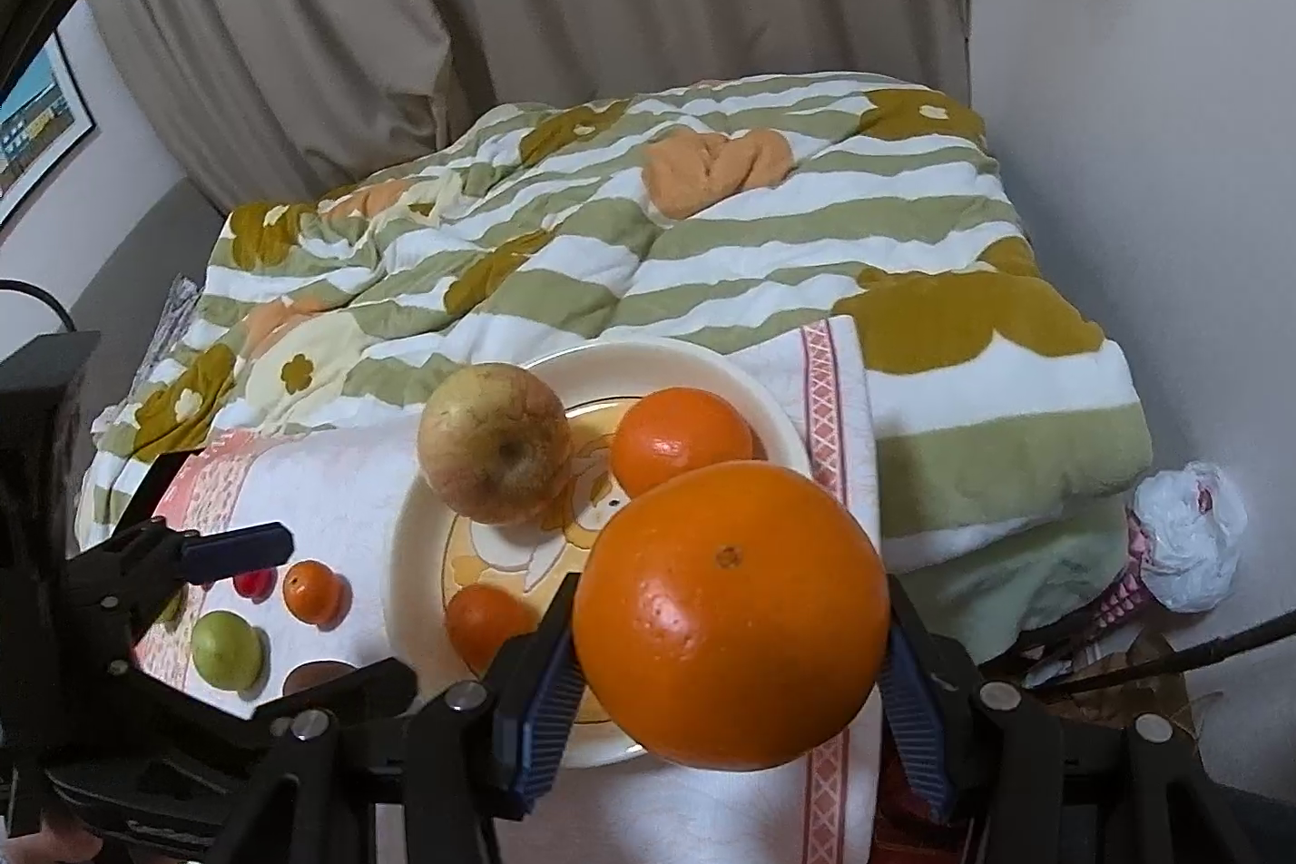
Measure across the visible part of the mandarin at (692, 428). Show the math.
True span ~ 5.6 cm
Edges: (610, 456), (738, 413)
Span in pixels = sqrt((738 - 610)**2 + (456 - 413)**2) = 135 px
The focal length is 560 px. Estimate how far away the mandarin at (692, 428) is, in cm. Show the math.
Distance from the camera = focal length * true span / span in pixels = 560 * 5.6 / 135 = 23.2 cm
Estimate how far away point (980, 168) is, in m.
0.64
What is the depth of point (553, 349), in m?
0.59
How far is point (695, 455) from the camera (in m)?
0.21
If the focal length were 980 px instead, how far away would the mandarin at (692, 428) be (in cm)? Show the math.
Distance from the camera = focal length * true span / span in pixels = 980 * 5.6 / 135 = 40.7 cm
